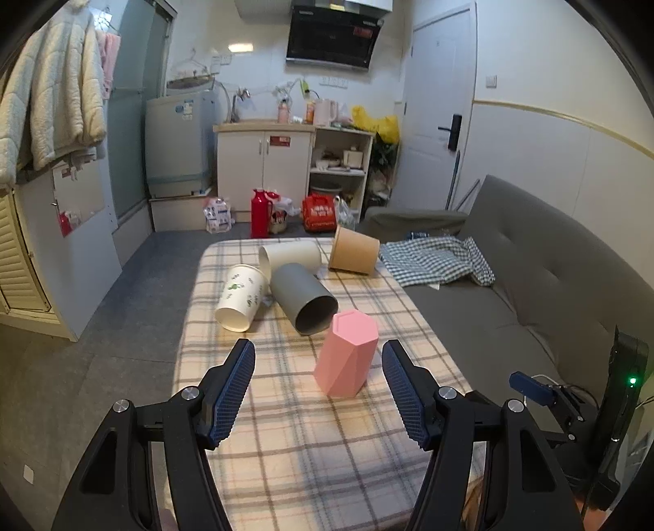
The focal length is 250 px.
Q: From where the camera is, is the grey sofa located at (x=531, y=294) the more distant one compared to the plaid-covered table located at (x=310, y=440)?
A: Yes.
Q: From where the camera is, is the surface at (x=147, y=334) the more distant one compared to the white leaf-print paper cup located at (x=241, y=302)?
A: Yes.
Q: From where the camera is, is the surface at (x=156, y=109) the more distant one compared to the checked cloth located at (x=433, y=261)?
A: Yes.
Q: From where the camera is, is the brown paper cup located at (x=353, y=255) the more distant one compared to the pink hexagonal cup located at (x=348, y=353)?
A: Yes.
